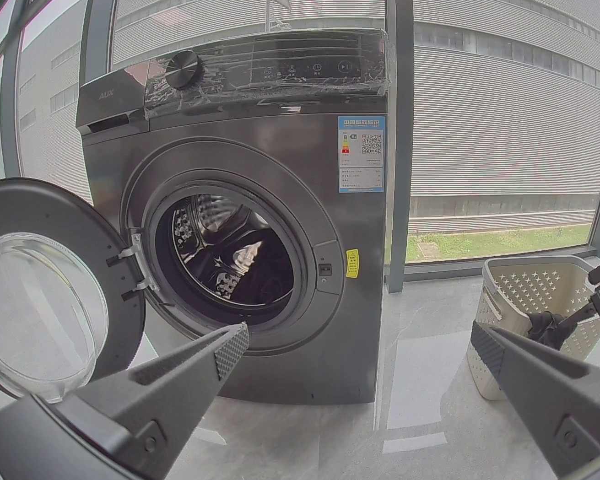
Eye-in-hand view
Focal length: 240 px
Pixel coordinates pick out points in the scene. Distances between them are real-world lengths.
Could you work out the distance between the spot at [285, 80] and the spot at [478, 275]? 1236 mm
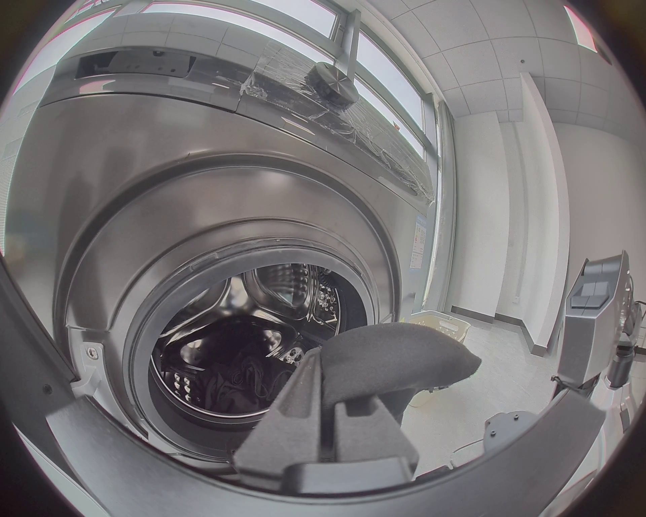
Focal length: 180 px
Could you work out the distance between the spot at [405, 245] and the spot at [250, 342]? 462 mm
